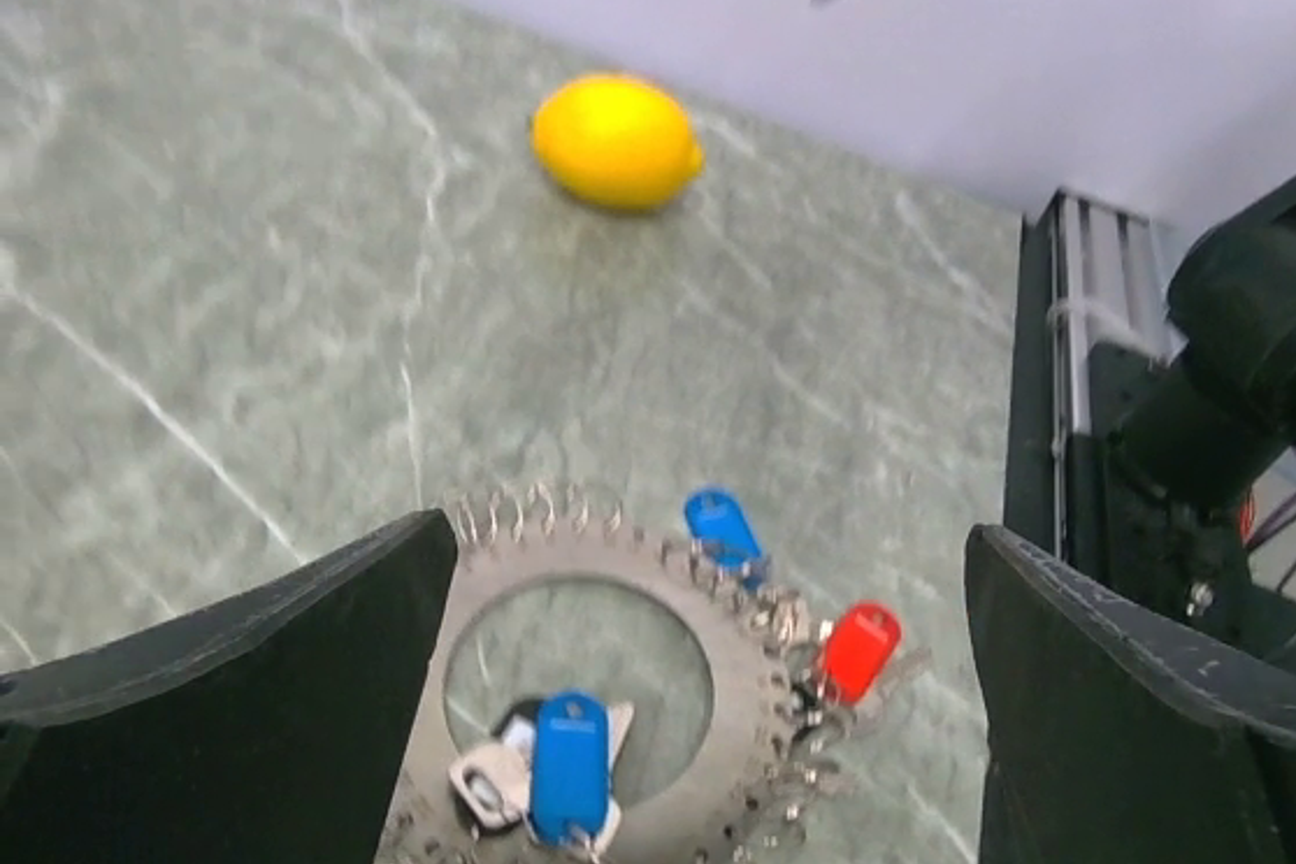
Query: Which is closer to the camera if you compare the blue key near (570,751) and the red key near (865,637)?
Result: That's the blue key.
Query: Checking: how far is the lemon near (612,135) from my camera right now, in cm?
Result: I'd say 46.5cm.
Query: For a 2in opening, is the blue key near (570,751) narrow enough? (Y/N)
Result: Y
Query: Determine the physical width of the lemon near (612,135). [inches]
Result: 3.1in, roughly.
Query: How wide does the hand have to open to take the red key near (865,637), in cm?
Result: 2.2cm or so.
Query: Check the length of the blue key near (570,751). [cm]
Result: It comes to about 4.8cm.
